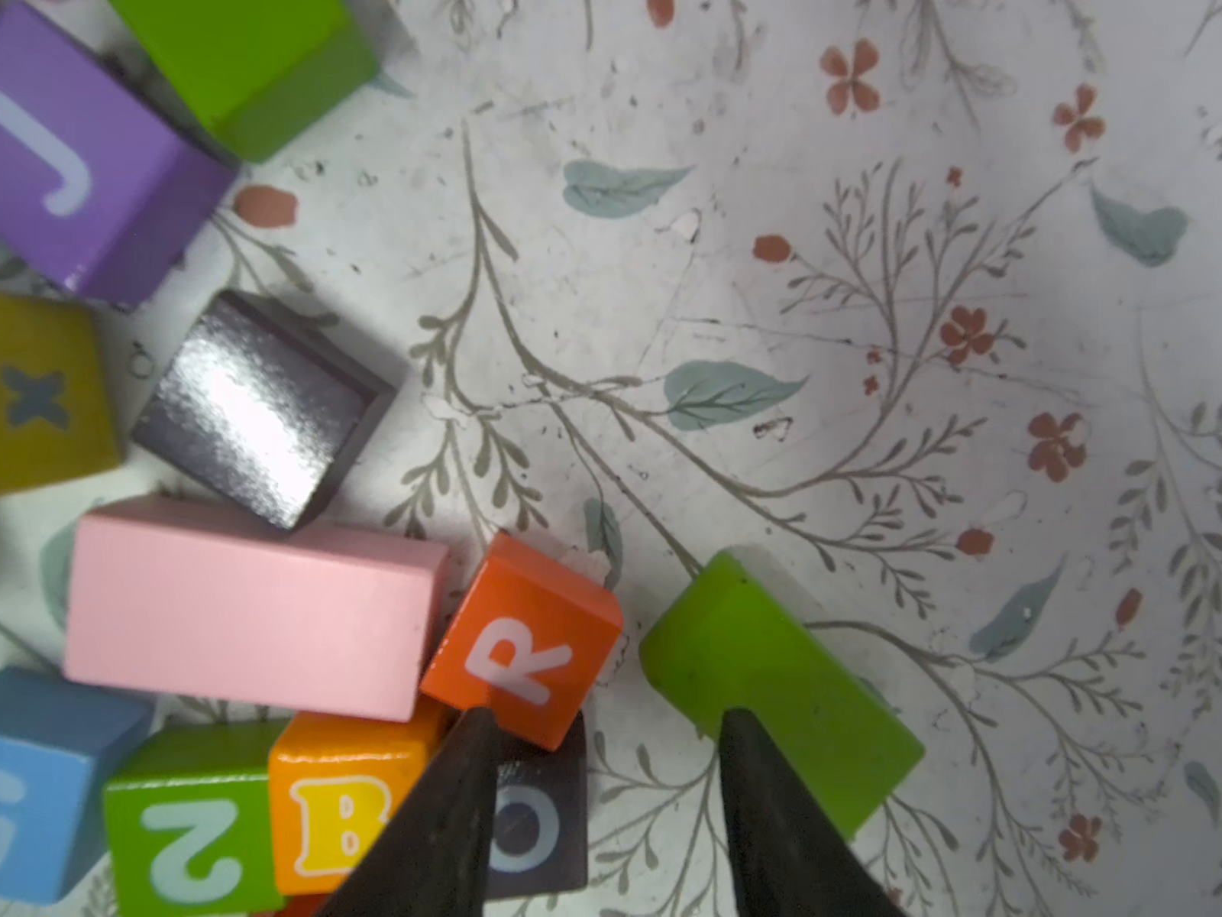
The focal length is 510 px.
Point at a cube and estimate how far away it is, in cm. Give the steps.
Position in the image: (41, 147)
Endpoints: (6, 242), (126, 87)
Apparent size = √((126 - 6)² + (242 - 87)²) = 196 px
Actual size ≈ 3.0 cm
Depth = focal length × actual size / apparent size = 510 × 3.0 / 196 = 7.8 cm
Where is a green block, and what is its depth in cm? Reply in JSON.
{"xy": [189, 794], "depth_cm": 9.6}
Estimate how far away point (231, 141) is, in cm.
8.7
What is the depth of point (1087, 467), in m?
0.127
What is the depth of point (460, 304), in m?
0.105
